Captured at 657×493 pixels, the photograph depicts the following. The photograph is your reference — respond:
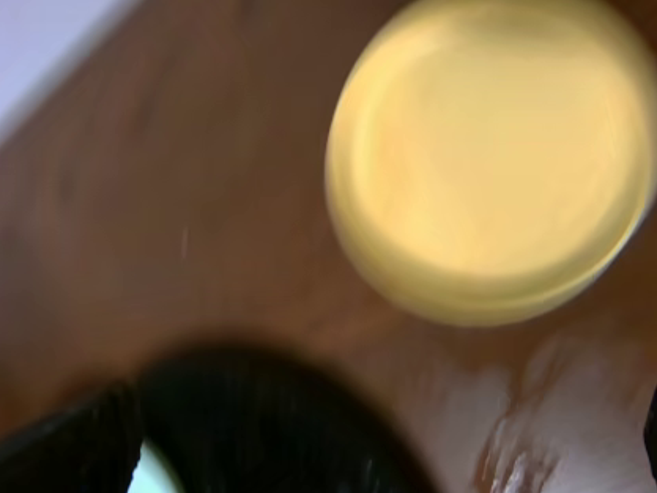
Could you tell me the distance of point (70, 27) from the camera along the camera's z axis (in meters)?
0.463

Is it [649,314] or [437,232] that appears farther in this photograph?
[437,232]

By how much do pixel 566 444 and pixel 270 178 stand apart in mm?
261

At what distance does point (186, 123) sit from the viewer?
0.419 m

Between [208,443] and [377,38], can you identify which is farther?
[208,443]

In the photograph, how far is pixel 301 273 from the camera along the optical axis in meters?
0.367

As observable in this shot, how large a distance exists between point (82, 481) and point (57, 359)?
462 millimetres

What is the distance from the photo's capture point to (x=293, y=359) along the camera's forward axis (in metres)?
0.371

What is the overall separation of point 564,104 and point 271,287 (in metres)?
0.231

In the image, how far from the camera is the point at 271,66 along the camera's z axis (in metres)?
0.379

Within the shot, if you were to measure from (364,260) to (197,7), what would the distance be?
0.246 meters

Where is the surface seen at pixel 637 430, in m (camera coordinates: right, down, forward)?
(0.168, 0.101, 0.261)

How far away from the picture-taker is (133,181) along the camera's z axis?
0.448 meters

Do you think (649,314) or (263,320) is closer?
(649,314)

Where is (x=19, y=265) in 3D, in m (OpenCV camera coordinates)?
(-0.292, 0.018, 0.522)

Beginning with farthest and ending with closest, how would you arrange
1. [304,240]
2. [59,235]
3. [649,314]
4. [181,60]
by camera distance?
[59,235] → [181,60] → [304,240] → [649,314]

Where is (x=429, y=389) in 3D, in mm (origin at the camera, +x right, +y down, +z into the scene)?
(65, 91, 321)

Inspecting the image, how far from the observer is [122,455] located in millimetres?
95

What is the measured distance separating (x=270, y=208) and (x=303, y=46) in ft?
0.388

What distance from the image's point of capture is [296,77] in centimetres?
36.8

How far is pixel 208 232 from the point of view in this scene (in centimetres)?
40.8

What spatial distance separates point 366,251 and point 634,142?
172mm

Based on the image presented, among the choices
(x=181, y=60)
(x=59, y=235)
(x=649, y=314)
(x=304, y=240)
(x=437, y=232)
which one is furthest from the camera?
(x=59, y=235)
